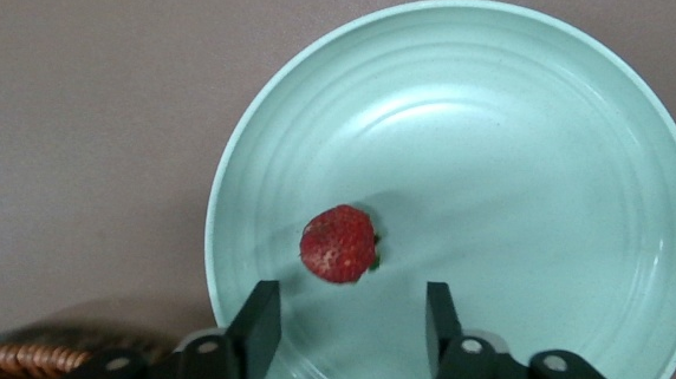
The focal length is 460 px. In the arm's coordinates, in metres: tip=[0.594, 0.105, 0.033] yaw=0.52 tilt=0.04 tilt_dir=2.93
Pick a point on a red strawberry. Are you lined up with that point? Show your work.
Red strawberry: pixel (338, 240)
Spot straight below the gripper: (356, 286)
Error right in the picture ~ -0.006 m
Error up in the picture ~ 0.020 m
Picture right, in the arm's axes = (cos(yaw), sin(yaw)) = (cos(0.52), sin(0.52)) = (0.868, 0.497)
Picture up, in the arm's axes = (-sin(yaw), cos(yaw)) = (-0.497, 0.868)
Move = error right * picture right + error up * picture up = -0.006 * (0.868, 0.497) + 0.020 * (-0.497, 0.868) = (-0.015, 0.014) m
New position = tip + move = (0.594, 0.105) + (-0.015, 0.014) = (0.579, 0.119) m
Length of the move = sqrt((-0.015)**2 + 0.014**2) = 0.021 m
Lined up (within 0.02 m)? 0.021 >= 0.02, so no
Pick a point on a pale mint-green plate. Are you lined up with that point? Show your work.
Pale mint-green plate: pixel (520, 169)
Spot straight below the gripper: (356, 286)
Error right in the picture ~ 0.072 m
Error up in the picture ~ 0.043 m
Picture right, in the arm's axes = (cos(yaw), sin(yaw)) = (cos(0.52), sin(0.52)) = (0.868, 0.497)
Picture up, in the arm's axes = (-sin(yaw), cos(yaw)) = (-0.497, 0.868)
Move = error right * picture right + error up * picture up = 0.072 * (0.868, 0.497) + 0.043 * (-0.497, 0.868) = (0.041, 0.073) m
New position = tip + move = (0.594, 0.105) + (0.041, 0.073) = (0.635, 0.178) m
Length of the move = sqrt(0.041**2 + 0.073**2) = 0.084 m
Lined up (within 0.02 m)? 0.084 >= 0.02, so no
